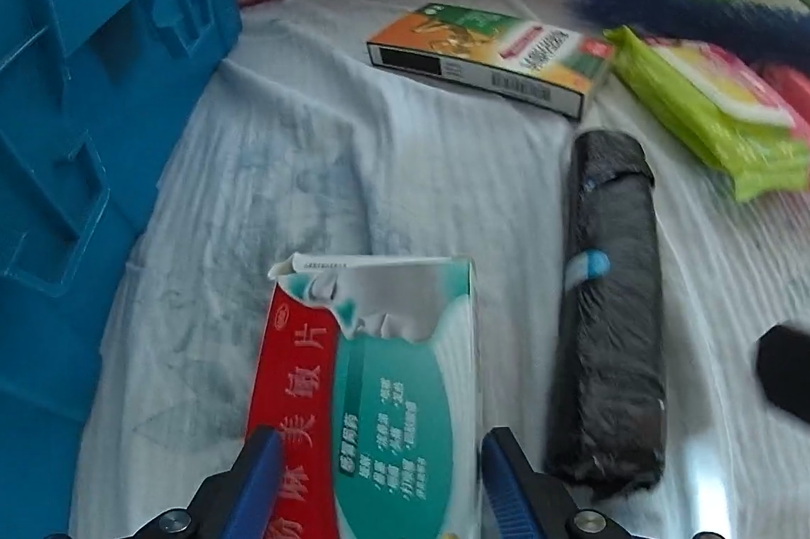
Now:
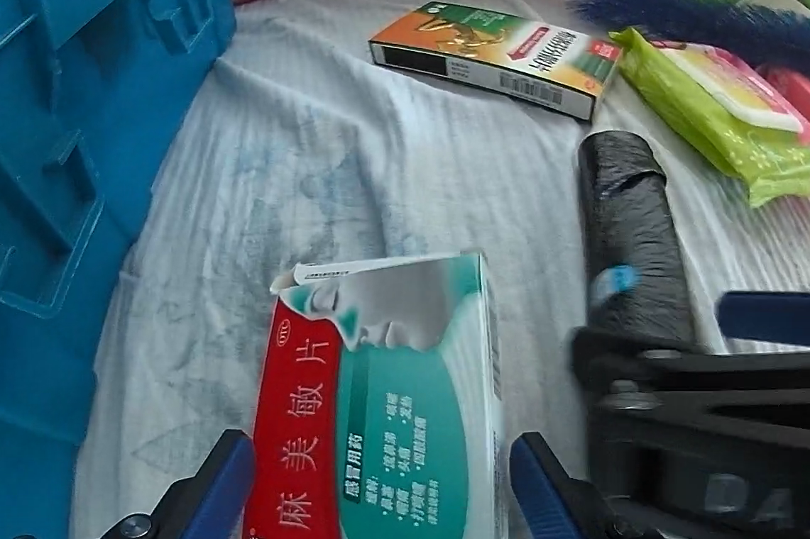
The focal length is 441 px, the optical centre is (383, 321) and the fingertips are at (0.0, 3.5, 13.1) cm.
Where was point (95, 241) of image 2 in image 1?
[101, 230]
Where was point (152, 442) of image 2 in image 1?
[152, 419]
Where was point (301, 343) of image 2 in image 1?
[299, 328]
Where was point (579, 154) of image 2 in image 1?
[570, 150]
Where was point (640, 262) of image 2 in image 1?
[616, 252]
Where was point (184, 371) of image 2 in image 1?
[183, 354]
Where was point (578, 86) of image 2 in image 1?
[567, 84]
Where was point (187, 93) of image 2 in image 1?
[191, 94]
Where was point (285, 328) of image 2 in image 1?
[283, 312]
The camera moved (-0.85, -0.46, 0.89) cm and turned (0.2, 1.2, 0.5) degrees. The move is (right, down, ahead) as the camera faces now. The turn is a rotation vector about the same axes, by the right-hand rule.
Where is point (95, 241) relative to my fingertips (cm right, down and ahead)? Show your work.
In image 1: (101, 230)
Lens distortion: too large to triangulate
Depth ≈ 15.1 cm
Right of the camera ≈ -11.9 cm
Down from the camera ≈ -3.3 cm
Offset = (right, down, depth) - fingertips = (-11.9, -3.3, 15.1) - (0.0, 3.5, 13.1) = (-11.9, -6.8, 2.0) cm
Would the fingertips close on that exact spot? no
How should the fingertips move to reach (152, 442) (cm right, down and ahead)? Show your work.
In image 1: (152, 419)
Lens distortion: too large to triangulate
Depth ≈ 14.0 cm
Right of the camera ≈ -8.4 cm
Down from the camera ≈ 4.4 cm
Offset = (right, down, depth) - fingertips = (-8.4, 4.4, 14.0) - (0.0, 3.5, 13.1) = (-8.4, 0.9, 0.9) cm
Would the fingertips close on that exact spot? no
